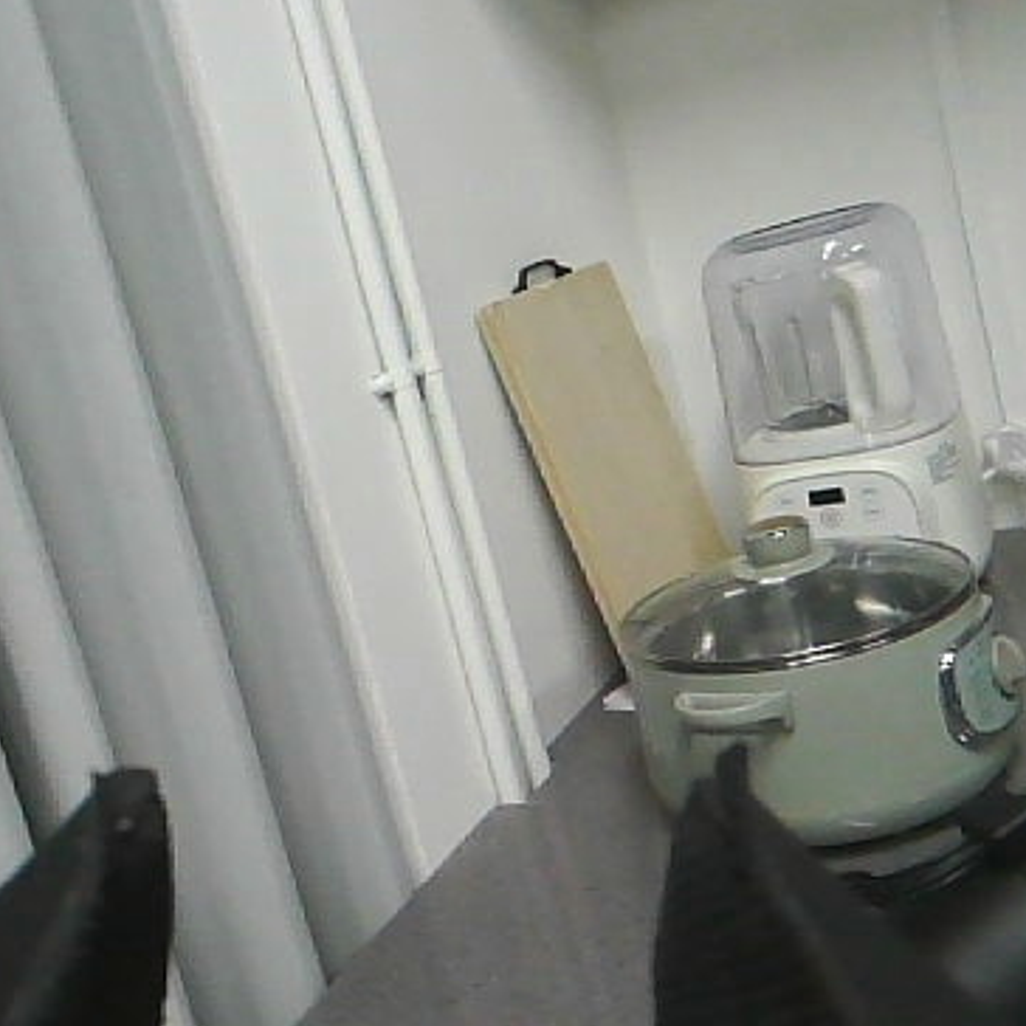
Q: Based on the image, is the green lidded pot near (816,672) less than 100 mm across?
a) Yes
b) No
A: b
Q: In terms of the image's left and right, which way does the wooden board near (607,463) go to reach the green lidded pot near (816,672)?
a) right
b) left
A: a
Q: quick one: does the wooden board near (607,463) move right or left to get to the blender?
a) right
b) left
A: a
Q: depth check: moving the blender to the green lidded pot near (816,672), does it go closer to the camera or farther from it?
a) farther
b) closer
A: b
